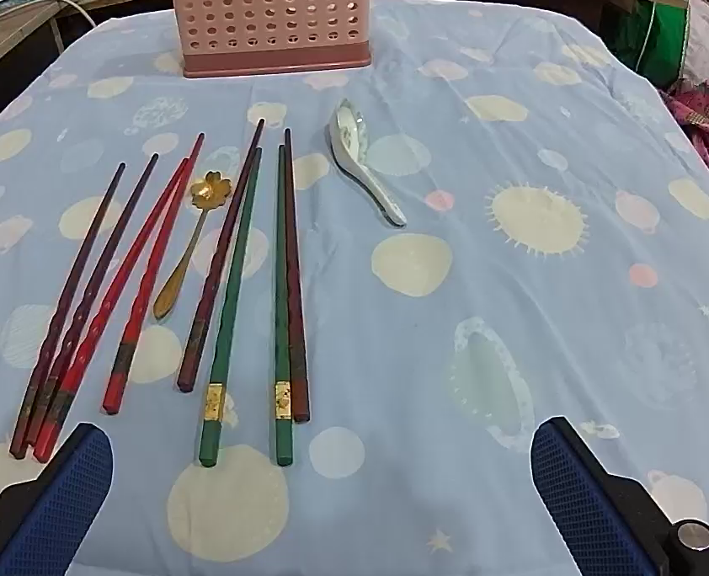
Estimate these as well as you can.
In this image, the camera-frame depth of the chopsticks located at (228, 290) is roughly 0.278 meters.
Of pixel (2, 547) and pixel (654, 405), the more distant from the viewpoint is pixel (654, 405).
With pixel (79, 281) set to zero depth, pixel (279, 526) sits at -0.091 meters.
